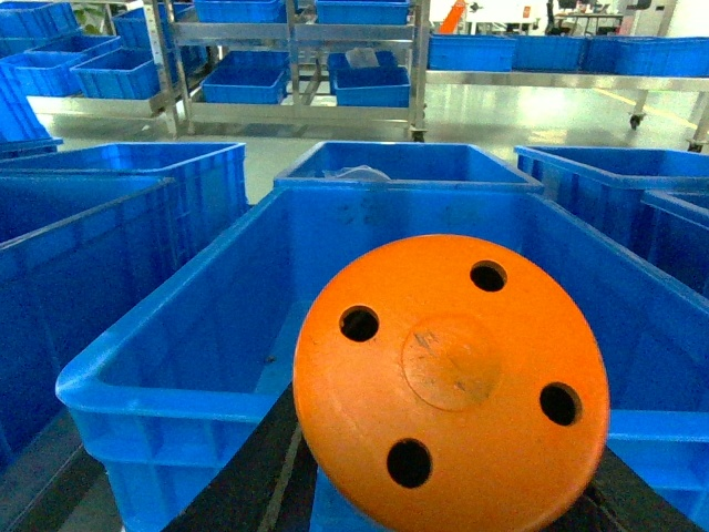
(1) How far from the camera would you say pixel (212, 411) is, in cm?
Solution: 15.7cm
(2) Tell me how far into the scene pixel (156, 474) sits, measured from the camera. (Unit: cm)
Solution: 17.5cm
(3) For the log: distance between pixel (156, 474) and pixel (212, 411), in cm?
Solution: 4.5cm
(4) How far off is pixel (150, 198) from whoever took this picture, in cm?
Solution: 52.3cm
